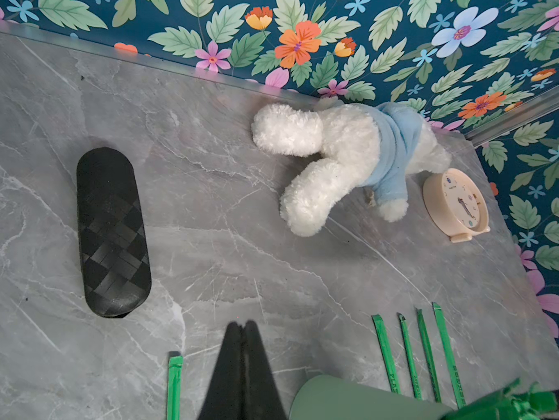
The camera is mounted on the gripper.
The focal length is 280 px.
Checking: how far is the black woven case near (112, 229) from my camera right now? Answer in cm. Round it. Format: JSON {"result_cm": 27}
